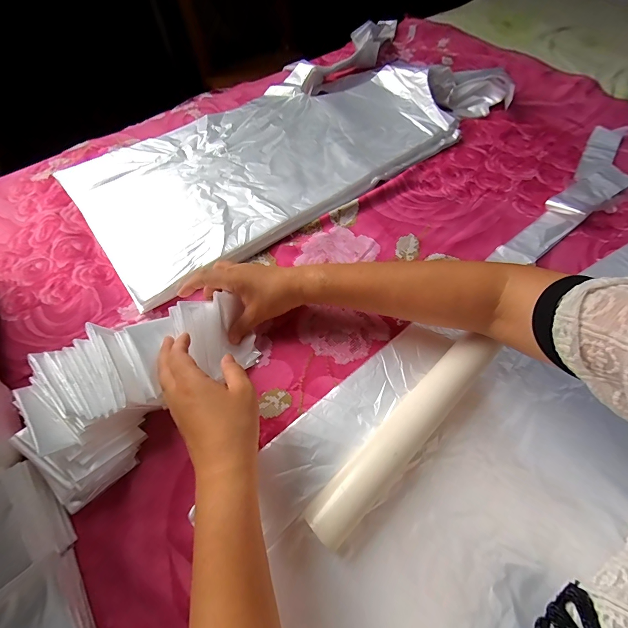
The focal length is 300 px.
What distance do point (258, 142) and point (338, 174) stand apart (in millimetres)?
156

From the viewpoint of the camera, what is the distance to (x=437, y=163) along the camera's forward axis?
513 millimetres

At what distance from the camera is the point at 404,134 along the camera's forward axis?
20.80 inches

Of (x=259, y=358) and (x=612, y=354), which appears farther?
(x=259, y=358)

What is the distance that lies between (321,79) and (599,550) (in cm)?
79.0

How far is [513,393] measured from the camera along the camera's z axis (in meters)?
0.337

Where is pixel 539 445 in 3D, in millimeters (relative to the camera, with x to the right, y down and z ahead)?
(232, 136, 314)

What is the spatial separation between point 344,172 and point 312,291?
266 millimetres

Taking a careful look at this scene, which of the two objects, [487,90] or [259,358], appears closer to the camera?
[259,358]

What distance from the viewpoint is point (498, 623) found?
249 millimetres

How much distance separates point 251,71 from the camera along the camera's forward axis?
43.84 inches

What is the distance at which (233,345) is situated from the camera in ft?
1.177

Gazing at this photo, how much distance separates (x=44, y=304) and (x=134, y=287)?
4.86 inches

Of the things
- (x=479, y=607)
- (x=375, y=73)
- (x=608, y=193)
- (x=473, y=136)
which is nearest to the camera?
(x=479, y=607)

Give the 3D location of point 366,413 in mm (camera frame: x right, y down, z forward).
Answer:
(57, 107, 327)

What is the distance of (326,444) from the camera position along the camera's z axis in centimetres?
31.3

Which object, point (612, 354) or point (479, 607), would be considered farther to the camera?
point (479, 607)

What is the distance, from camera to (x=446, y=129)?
0.526 m

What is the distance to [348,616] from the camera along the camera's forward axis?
25.2 centimetres

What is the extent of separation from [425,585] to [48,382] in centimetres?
38.6

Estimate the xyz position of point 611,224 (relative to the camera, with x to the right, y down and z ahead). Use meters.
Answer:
(0.436, -0.131, 0.446)

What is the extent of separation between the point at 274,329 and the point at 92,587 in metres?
0.281

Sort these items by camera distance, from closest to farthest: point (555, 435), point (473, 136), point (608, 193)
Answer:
point (555, 435) < point (608, 193) < point (473, 136)
